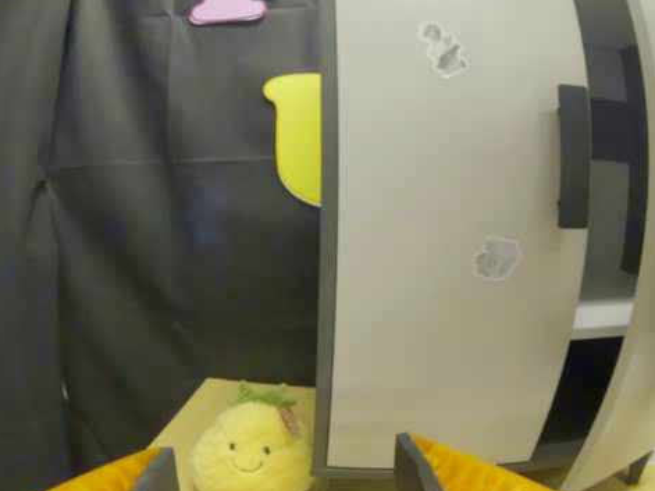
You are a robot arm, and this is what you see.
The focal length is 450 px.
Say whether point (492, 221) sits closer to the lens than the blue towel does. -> not in the image
What's the distance to point (392, 324) from the camera position? (Unit: cm) -> 45.2 cm
